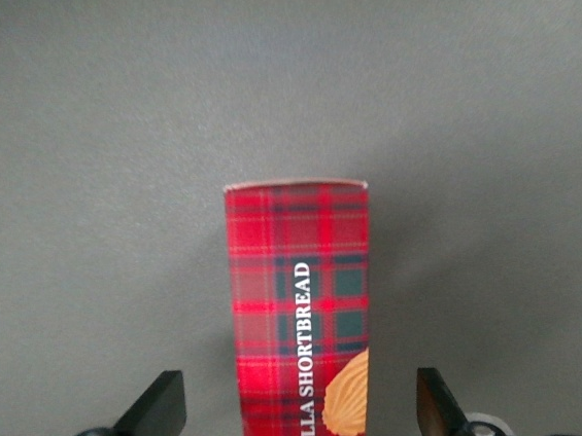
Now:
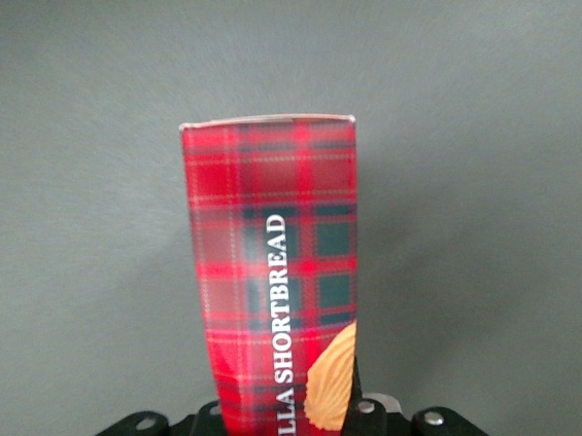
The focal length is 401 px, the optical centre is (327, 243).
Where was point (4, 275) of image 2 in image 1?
out of view
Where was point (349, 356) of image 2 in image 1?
moved
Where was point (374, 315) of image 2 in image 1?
[377, 350]
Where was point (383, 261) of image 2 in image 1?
[389, 288]
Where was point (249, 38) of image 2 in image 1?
[239, 28]
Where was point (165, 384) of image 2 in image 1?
hidden
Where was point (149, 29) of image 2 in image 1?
[125, 16]
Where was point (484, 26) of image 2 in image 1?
[511, 19]
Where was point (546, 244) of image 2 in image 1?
[579, 272]
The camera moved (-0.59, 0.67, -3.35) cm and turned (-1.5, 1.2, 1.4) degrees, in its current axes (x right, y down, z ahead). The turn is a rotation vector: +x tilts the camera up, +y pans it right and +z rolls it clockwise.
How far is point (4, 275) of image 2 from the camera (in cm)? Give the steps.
Match in image 1: out of view, so can't triangulate
Estimated depth ≈ 23.3 cm
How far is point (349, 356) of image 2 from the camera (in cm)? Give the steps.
Match in image 1: it moved, so can't triangulate
Estimated depth ≈ 10.4 cm
